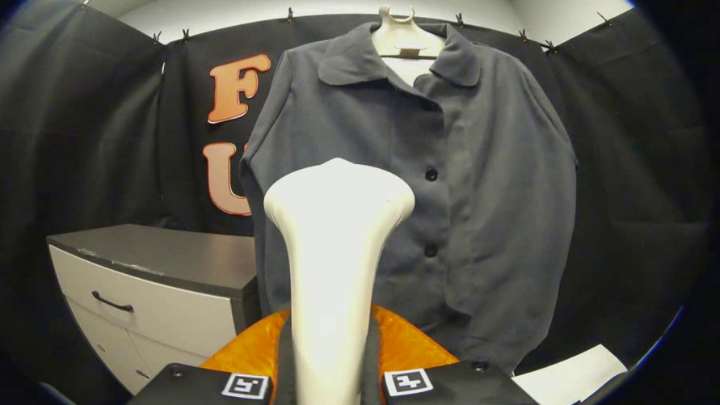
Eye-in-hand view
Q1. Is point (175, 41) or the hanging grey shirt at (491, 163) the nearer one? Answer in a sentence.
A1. Pretty sure it's the hanging grey shirt at (491, 163).

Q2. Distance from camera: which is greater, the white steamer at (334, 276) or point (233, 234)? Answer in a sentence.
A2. Point (233, 234) is further away.

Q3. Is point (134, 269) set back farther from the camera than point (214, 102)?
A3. Nope.

